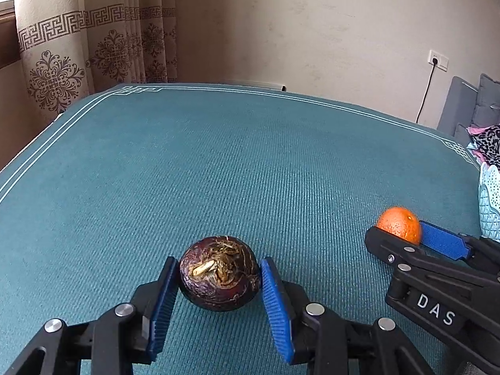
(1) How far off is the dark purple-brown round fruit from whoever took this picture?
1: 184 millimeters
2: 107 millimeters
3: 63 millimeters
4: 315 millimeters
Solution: 2
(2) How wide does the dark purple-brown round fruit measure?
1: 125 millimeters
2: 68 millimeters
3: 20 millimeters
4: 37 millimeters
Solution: 4
